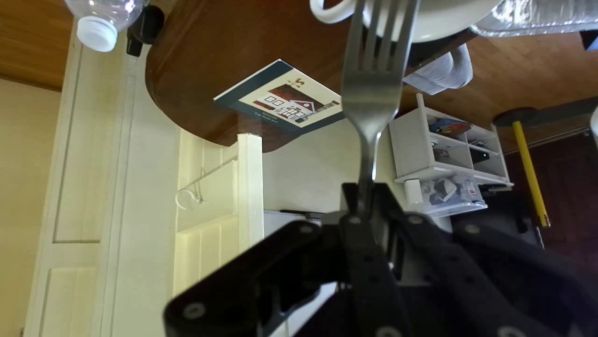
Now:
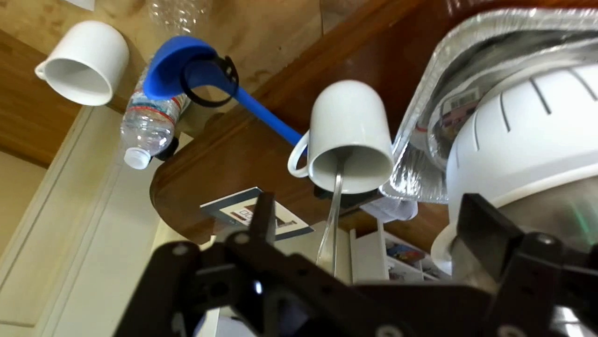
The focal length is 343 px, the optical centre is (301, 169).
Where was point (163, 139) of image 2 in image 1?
[130, 3]
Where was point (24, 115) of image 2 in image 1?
[20, 37]
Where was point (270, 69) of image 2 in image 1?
out of view
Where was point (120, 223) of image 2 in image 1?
[151, 137]
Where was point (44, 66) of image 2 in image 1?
out of view
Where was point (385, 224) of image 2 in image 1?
[426, 99]
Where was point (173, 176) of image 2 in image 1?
[166, 61]
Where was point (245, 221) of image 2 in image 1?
[274, 111]
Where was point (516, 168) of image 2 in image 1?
out of view
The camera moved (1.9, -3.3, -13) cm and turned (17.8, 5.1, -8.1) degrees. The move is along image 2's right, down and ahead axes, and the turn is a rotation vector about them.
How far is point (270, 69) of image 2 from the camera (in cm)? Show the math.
In image 1: out of view, so can't triangulate
Depth ≈ 55.4 cm
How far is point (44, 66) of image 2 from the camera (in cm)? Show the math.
In image 1: out of view, so can't triangulate
Depth ≈ 44.3 cm
